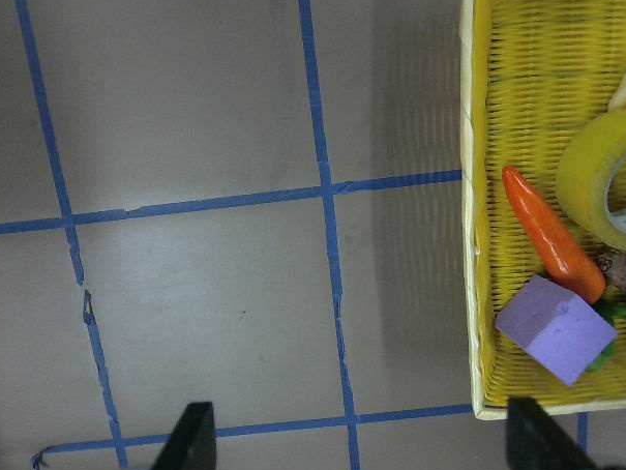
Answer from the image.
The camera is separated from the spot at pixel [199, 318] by 18.6 inches.
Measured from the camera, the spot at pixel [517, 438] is 5.4 inches away.
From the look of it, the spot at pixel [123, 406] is 19.6 inches from the camera.
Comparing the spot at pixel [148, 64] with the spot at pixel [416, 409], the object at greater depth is the spot at pixel [416, 409].
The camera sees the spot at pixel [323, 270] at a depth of 18.0 inches.
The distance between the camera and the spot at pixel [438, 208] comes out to 17.4 inches.
